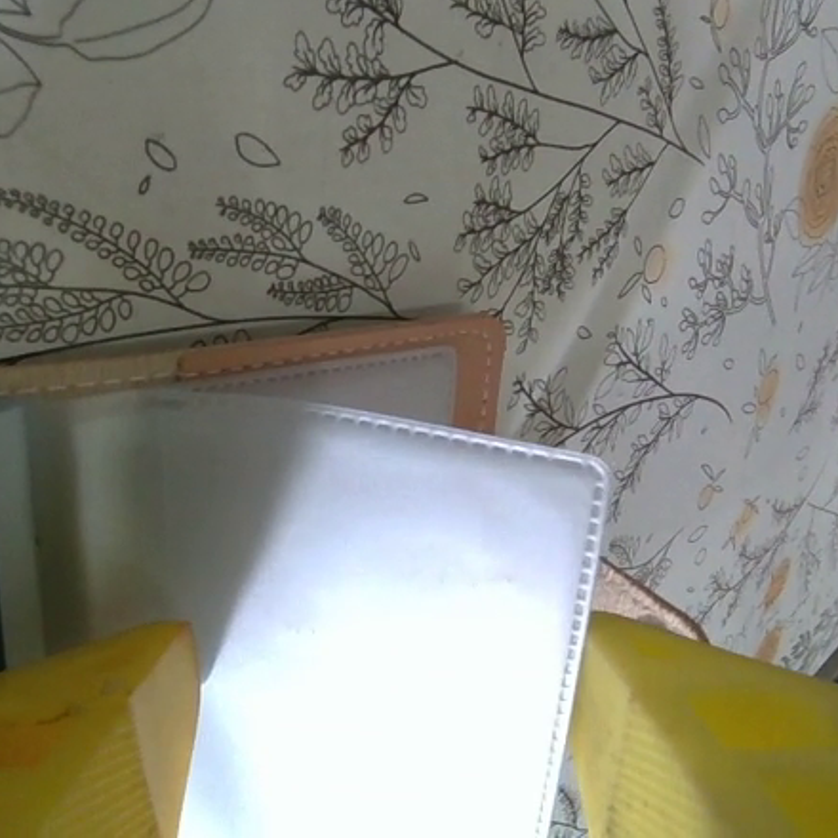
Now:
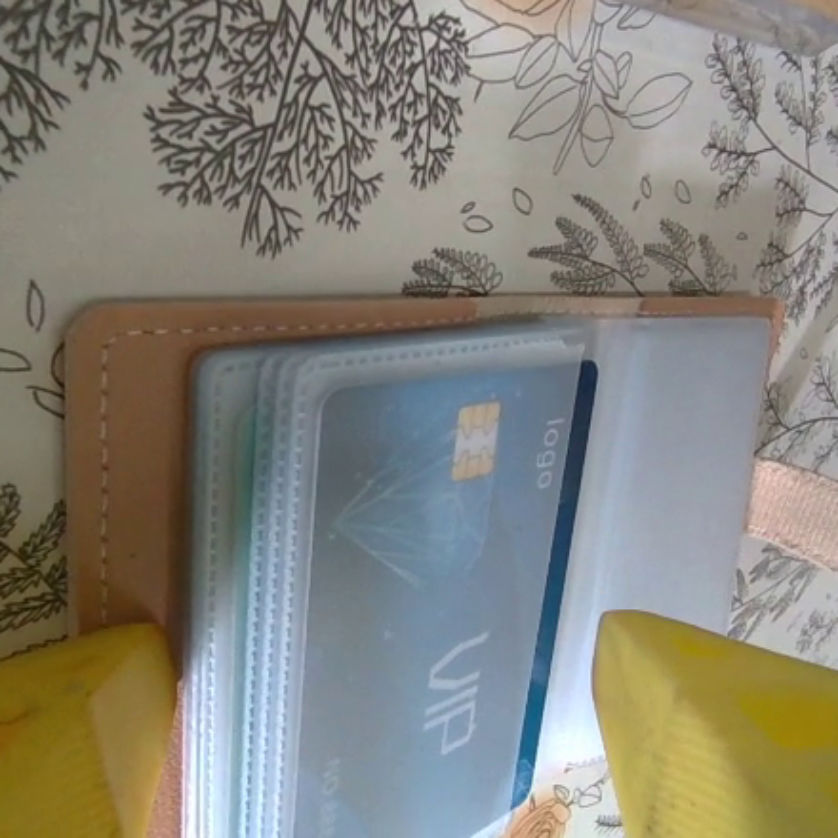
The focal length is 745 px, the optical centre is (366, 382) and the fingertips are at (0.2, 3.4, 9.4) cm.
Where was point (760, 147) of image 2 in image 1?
[420, 64]
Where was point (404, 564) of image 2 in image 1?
out of view
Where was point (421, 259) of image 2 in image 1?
out of view
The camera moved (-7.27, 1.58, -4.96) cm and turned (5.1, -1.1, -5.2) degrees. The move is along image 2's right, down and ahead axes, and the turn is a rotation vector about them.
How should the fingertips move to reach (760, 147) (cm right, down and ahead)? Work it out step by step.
Match in image 1: (420, 64)
Lens distortion: small
With the camera's turn undone = (420, 64) rotated by (-5.1, 1.1, 5.2) degrees = (457, 146)
Shift in x = 457 - 760 = -303 px
Pixels from centre = 457 - 366 = 91 px
Depth = (focal length * move right - pixels from centre * move ahead) / shift = (745 * (-7.27) - 91 * (-4.96)) / (-303) = (-5416.15 - (-451.36)) / (-303) = -4964.79 / (-303) = 16.4 cm
Right of the camera = (x - centre x) * depth / focal length = (760 - 366) * 16.4 / 745 = 8.7 cm
Down from the camera = (y - centre y) * depth / focal length = (147 - 382) * 16.4 / 745 = -5.2 cm
From the fingertips = (right, down, depth) - fingertips = (8.7, -5.2, 16.4) - (0.2, 3.4, 9.4) = (8.5, -8.6, 7.0) cm
If I closed now, would that point be between the fingertips? no
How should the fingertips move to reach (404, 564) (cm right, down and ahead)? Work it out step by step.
Match in image 1: out of view, so can't triangulate
Depth by eye: about 10.3 cm
Right of the camera = (x - centre x) * depth / focal length = (404 - 366) * 10.3 / 745 = 0.5 cm
Down from the camera = (y - centre y) * depth / focal length = (564 - 382) * 10.3 / 745 = 2.5 cm
From the fingertips = (right, down, depth) - fingertips = (0.5, 2.5, 10.3) - (0.2, 3.4, 9.4) = (0.3, -0.9, 0.9) cm
If I closed now, would that point be between the fingertips? maybe
